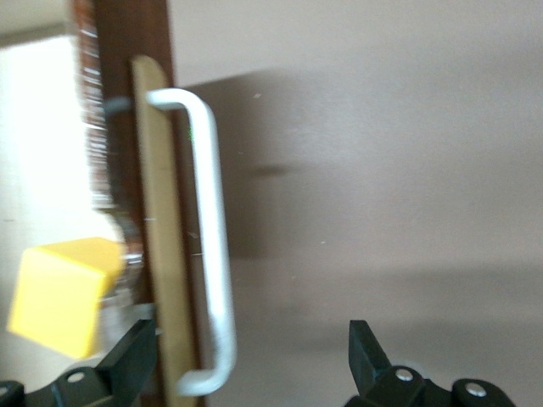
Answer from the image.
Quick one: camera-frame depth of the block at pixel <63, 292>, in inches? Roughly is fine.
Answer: ~7 inches
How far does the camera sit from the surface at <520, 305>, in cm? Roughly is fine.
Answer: ~26 centimetres
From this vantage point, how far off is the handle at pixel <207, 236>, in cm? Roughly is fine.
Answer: ~18 centimetres
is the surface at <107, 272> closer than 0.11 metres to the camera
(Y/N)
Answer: N
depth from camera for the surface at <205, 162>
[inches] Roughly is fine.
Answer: ~7 inches
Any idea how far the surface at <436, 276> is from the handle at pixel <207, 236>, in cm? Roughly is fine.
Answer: ~21 centimetres
